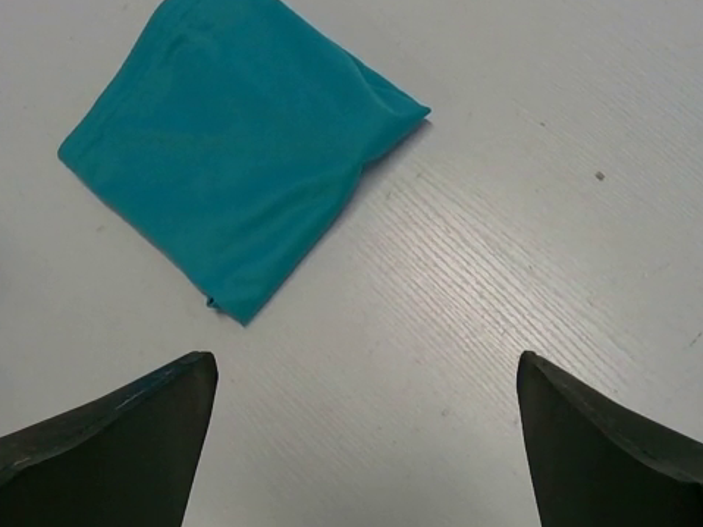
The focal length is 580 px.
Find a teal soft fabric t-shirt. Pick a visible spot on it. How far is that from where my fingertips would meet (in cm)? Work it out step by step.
Where the fingertips would meet: pixel (364, 367), depth ≈ 14.9 cm
Teal soft fabric t-shirt: pixel (234, 132), depth ≈ 41.0 cm
Ahead = object depth − fingertip depth = 41.0 − 14.9 = 26.1 cm
Right of the fingertips ≈ -10.5 cm
Down from the fingertips ≈ -13.9 cm
Distance = √(ahead² + right² + down²) = √(26.1² + (-10.5)² + (-13.9)²) = 31.4 cm
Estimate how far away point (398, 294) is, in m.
0.41
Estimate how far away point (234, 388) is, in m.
0.41
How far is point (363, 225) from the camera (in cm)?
41.8
